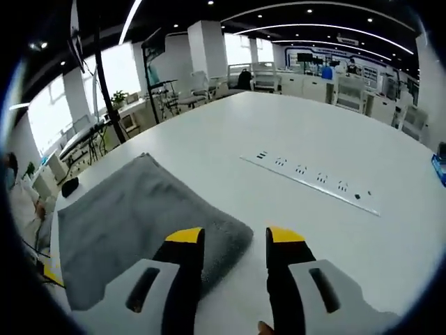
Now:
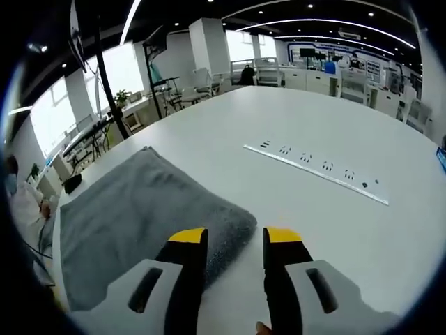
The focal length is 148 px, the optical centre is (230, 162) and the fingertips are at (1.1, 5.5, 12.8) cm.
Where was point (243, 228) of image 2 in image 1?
[241, 240]
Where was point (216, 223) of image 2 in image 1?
[214, 234]
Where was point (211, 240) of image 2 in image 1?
[210, 249]
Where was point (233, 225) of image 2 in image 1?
[232, 237]
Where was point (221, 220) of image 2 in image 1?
[220, 232]
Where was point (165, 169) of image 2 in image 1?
[163, 178]
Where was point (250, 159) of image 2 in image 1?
[246, 170]
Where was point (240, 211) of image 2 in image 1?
[238, 223]
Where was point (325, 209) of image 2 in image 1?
[318, 220]
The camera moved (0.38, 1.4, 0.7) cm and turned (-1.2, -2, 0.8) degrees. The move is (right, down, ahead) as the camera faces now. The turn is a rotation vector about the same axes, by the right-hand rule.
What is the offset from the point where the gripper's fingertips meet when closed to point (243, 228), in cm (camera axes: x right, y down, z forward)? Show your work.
Match in image 1: (241, 240)
Lens distortion: small
Without the rotation = (241, 240) rotated by (1.2, 2, -0.8) degrees = (247, 236)
Shift in y = 236 - 228 = 8 px, too small to triangulate
Depth ~ 14.8 cm
Right of the camera ~ 1.4 cm
Down from the camera ~ 7.1 cm
Offset = (right, down, depth) - fingertips = (1.4, 7.1, 14.8) - (1.1, 5.5, 12.8) = (0.3, 1.6, 2.0) cm
Between the fingers? no
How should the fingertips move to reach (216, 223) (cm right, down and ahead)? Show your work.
Match in image 1: (214, 234)
Lens distortion: small
Without the rotation = (214, 234) rotated by (1.2, 2, -0.8) degrees = (220, 230)
Shift in y = 230 - 223 = 7 px, too small to triangulate
Depth ~ 15.7 cm
Right of the camera ~ -1.6 cm
Down from the camera ~ 6.9 cm
Offset = (right, down, depth) - fingertips = (-1.6, 6.9, 15.7) - (1.1, 5.5, 12.8) = (-2.7, 1.4, 2.9) cm
Between the fingers? no
